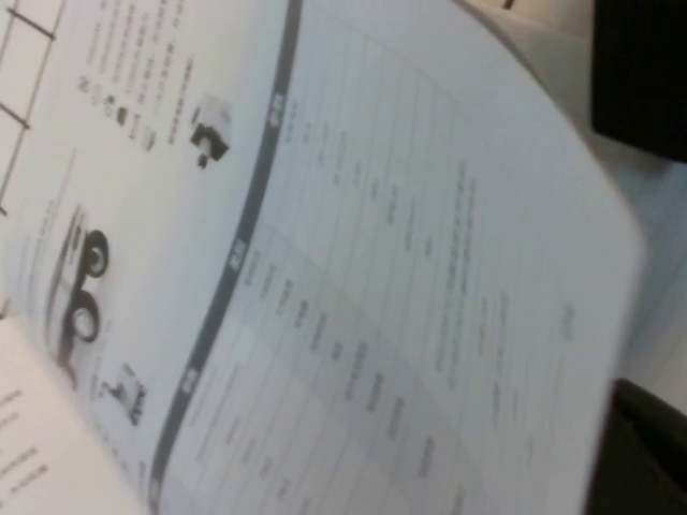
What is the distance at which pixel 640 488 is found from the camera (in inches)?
3.03

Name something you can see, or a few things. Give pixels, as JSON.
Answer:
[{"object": "page", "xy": [321, 279]}]

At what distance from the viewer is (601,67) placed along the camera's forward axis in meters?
0.167

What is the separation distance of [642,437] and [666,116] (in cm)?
9.6

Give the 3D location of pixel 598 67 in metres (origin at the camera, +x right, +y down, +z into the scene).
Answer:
(0.066, -0.051, 0.168)

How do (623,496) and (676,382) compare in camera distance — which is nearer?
(623,496)

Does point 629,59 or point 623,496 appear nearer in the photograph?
point 623,496

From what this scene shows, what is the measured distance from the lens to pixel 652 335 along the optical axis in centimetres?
15.9

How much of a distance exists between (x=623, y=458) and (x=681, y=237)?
93 millimetres

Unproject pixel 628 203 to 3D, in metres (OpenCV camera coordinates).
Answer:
(0.074, -0.016, 0.167)

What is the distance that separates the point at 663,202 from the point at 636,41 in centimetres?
4.1

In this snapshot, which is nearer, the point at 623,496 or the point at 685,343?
the point at 623,496

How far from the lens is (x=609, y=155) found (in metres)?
0.172

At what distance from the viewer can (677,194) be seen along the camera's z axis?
16.0 centimetres

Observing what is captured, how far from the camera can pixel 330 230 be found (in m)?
0.248

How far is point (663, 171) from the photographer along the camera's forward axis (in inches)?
6.39

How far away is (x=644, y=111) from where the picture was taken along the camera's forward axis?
16.0 centimetres

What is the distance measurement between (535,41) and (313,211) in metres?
0.102
